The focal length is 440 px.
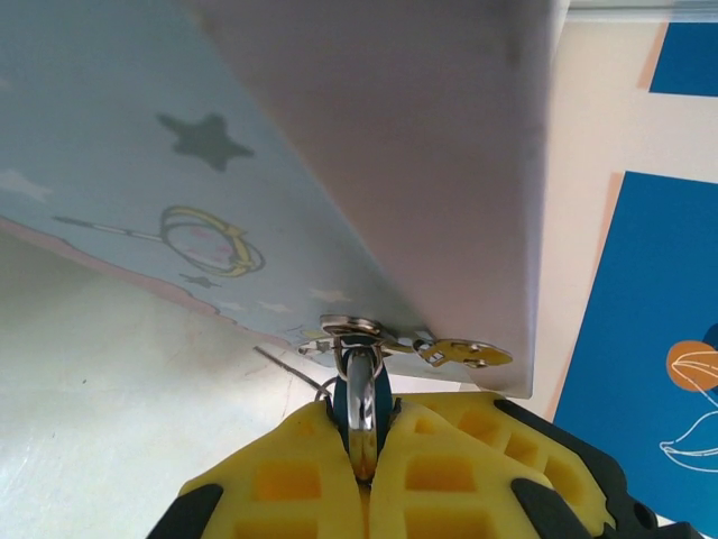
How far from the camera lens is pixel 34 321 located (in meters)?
0.10

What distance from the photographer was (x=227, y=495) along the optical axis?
6.0 centimetres

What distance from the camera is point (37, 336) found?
10.2 cm

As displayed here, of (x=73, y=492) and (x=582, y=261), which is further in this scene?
(x=582, y=261)

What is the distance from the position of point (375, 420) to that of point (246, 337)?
10.4cm

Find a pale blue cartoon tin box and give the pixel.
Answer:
(168, 168)

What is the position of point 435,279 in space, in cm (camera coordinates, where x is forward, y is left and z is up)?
(7.8, -1.3, -0.2)

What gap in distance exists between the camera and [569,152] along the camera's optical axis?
0.63 meters

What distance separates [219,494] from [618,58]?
2.463 ft

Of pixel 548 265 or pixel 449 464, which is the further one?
pixel 548 265

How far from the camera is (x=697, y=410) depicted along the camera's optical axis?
1.754 feet

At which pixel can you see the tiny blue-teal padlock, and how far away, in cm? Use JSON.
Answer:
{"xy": [361, 395], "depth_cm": 7.8}

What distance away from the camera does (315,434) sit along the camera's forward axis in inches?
3.15

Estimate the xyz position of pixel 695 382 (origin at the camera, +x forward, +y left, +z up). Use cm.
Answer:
(53.9, -41.3, -14.2)

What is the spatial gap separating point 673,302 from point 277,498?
64.3cm

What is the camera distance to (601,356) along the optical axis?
1.911ft

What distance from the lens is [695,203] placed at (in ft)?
1.84

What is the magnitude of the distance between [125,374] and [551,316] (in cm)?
59.1

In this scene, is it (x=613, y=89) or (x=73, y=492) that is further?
(x=613, y=89)
